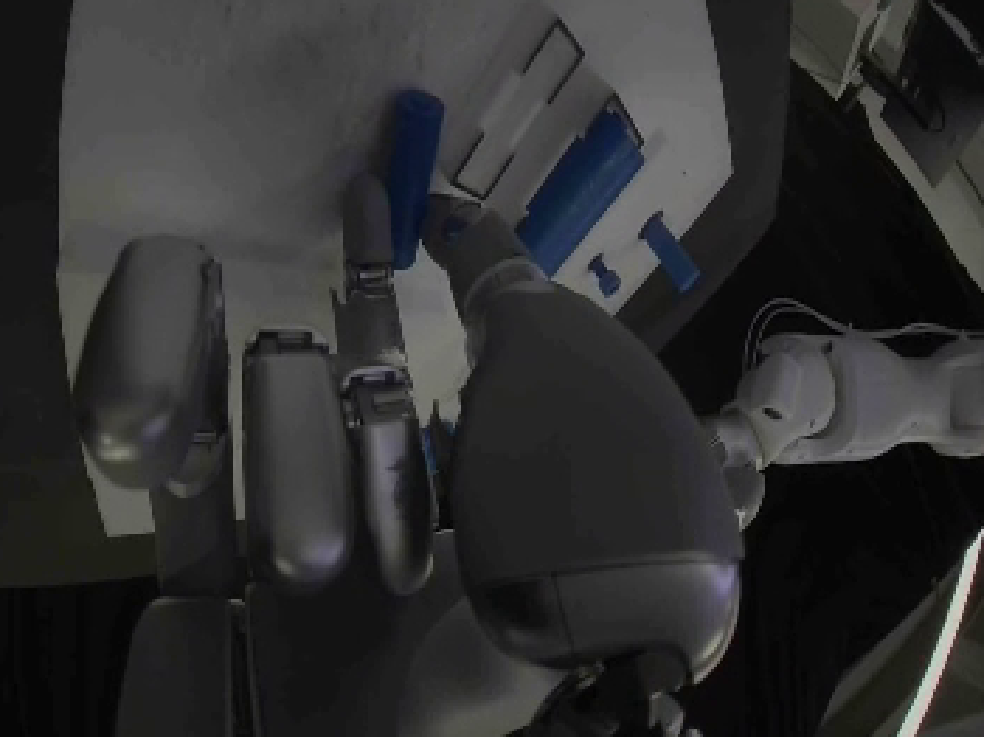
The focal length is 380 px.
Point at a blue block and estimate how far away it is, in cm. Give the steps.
Pixel: (574, 192)
Endpoints: (555, 167), (606, 207)
Apparent size = √((606 - 555)² + (207 - 167)²) = 65 px
Actual size ≈ 2.4 cm
Distance = focal length × actual size / apparent size = 380 × 2.4 / 65 = 14.0 cm
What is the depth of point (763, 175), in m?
0.327
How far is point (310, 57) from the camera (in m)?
0.089
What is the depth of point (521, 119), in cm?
12.1
